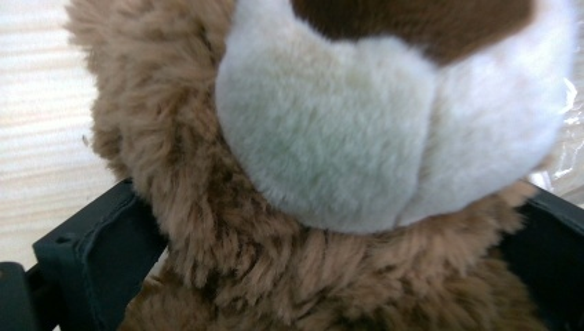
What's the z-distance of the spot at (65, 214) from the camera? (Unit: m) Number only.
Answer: 0.139
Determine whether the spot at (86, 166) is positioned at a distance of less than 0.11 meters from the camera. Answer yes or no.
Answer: No.
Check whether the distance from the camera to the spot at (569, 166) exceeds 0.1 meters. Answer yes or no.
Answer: Yes.
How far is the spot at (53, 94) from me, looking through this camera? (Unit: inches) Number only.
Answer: 6.0
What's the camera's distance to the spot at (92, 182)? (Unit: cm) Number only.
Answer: 14.4
